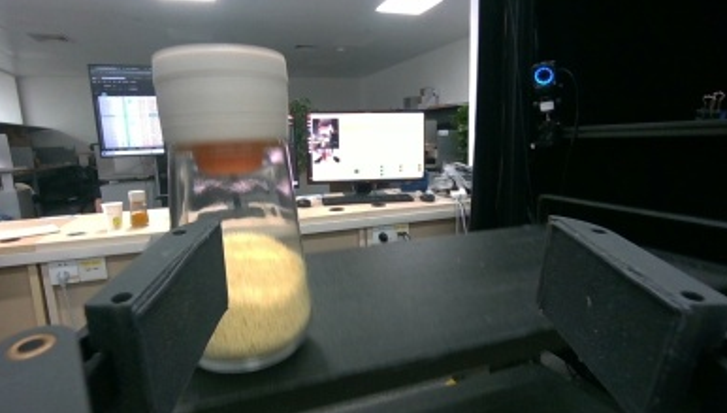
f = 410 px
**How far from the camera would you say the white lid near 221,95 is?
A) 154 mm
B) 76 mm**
A) 154 mm

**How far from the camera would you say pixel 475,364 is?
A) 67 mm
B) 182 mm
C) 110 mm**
B) 182 mm

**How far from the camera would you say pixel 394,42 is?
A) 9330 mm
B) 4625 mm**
B) 4625 mm

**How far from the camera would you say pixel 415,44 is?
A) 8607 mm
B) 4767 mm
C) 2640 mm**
B) 4767 mm

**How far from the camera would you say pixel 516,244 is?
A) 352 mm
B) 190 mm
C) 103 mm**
A) 352 mm

